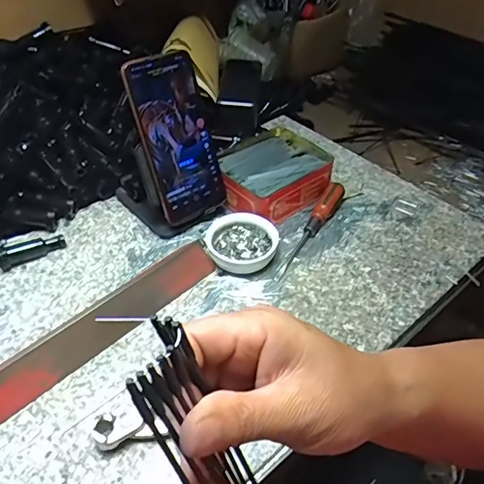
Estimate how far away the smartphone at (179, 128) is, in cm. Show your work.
Opposite edges: (153, 55), (199, 216)
Real size across the line of sight ≈ 17.3 cm
Size in the image = sqrt((199 - 153)^2 + (216 - 55)^2) = 167 px
Focal length ≈ 490 px
Distance = focal length * real size / size in the image = 490 * 17.3 / 167 = 50.8 cm
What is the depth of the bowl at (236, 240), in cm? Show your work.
Opposite edges: (203, 241), (279, 241)
Real size across the line of sight ≈ 7.9 cm
Size in the image = 279 - 203 = 76 px
Distance = focal length * real size / size in the image = 490 * 7.9 / 76 = 50.9 cm
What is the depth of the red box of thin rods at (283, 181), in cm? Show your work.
Opposite edges: (218, 161), (333, 161)
Real size across the line of sight ≈ 13.6 cm
Size in the image = 333 - 218 = 115 px
Distance = focal length * real size / size in the image = 490 * 13.6 / 115 = 57.9 cm
